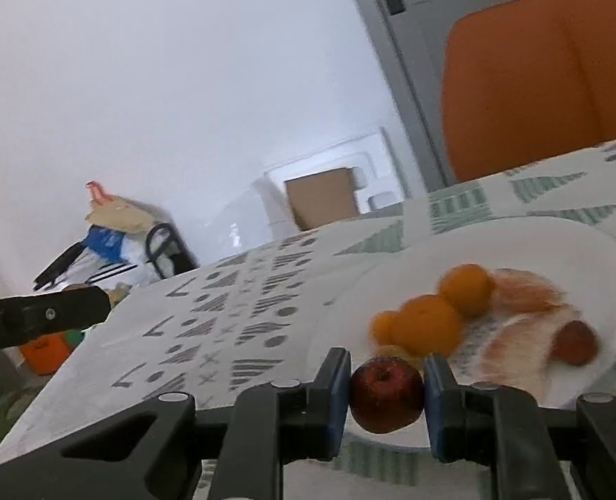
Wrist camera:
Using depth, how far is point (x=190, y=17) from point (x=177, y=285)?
1.400 meters.
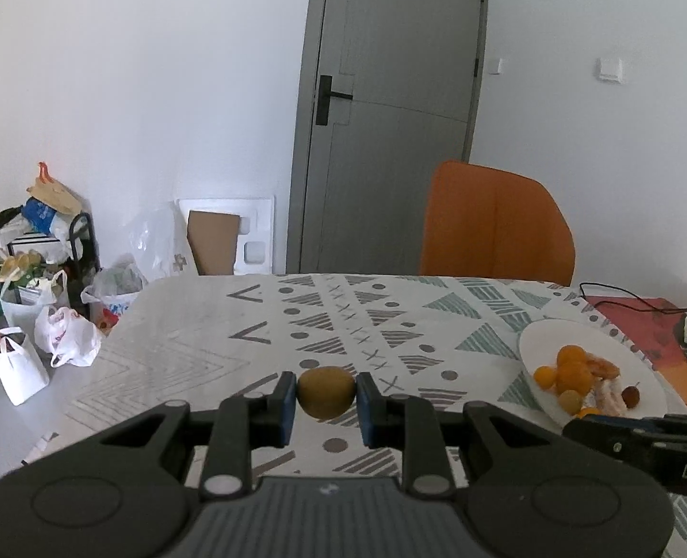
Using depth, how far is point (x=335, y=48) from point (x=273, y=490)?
1.696 meters.
